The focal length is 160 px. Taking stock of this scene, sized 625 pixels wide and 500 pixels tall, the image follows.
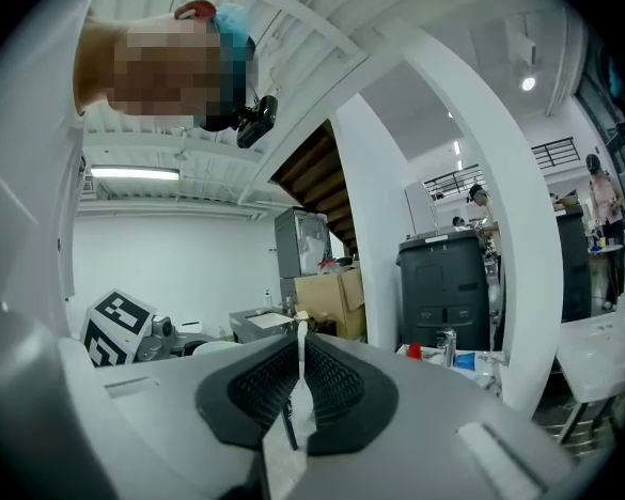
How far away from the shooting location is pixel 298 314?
1046 mm

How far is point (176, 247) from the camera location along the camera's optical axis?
2.394 meters

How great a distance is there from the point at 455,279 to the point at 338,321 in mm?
783

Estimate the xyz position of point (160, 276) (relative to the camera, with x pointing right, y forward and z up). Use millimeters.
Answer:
(-2614, 2125, -428)

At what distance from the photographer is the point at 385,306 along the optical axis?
111.7cm

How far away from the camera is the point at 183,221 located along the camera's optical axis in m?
2.541

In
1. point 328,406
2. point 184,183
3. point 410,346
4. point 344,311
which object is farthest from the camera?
point 184,183

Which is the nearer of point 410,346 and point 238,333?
point 410,346

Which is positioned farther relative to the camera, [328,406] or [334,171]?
[334,171]

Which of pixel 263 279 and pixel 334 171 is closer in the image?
pixel 334 171

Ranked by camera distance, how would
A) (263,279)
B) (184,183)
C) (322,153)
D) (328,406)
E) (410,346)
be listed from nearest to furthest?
(328,406), (410,346), (322,153), (184,183), (263,279)

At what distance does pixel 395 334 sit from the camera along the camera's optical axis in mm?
1188

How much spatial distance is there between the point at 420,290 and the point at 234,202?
11.121 ft

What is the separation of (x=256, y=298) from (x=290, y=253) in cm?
180.8

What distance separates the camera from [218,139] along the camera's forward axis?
1.587 metres

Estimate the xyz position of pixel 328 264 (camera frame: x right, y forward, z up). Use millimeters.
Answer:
(154, 1539, -138)

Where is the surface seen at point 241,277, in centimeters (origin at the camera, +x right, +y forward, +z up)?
(-142.1, 305.9, -54.5)

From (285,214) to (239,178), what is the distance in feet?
4.183

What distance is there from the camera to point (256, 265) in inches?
130.47

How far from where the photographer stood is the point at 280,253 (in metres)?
2.063

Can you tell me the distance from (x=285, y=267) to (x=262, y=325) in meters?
0.923

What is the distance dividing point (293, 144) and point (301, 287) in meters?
1.574

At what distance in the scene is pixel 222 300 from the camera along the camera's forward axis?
8.926ft
